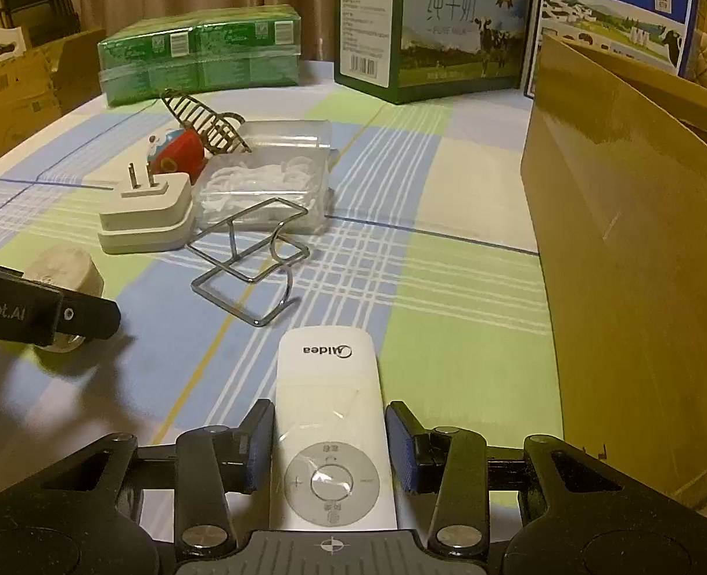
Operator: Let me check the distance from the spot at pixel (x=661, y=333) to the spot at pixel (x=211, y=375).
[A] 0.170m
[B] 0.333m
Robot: [A]
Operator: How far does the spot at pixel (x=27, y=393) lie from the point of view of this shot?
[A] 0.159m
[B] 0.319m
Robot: [A]
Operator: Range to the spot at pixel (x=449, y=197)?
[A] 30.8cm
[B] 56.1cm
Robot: [A]
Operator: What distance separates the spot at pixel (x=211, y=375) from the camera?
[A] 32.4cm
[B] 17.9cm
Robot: [B]
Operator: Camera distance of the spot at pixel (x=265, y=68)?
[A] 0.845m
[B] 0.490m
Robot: [B]
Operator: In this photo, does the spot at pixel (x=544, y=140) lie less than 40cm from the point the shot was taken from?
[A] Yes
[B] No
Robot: [A]
